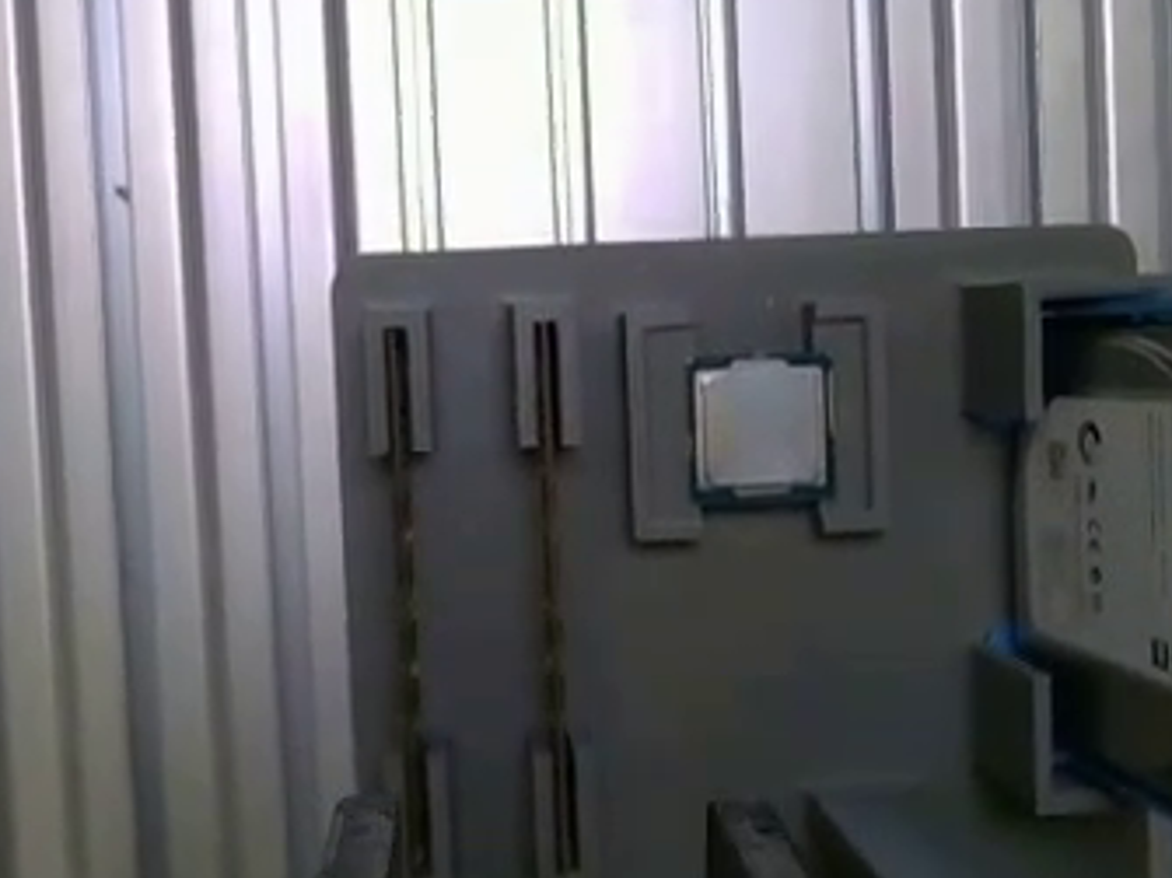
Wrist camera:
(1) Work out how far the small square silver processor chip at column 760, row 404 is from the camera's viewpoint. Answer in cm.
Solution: 34.2cm
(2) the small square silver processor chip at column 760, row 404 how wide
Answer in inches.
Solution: 1.3in
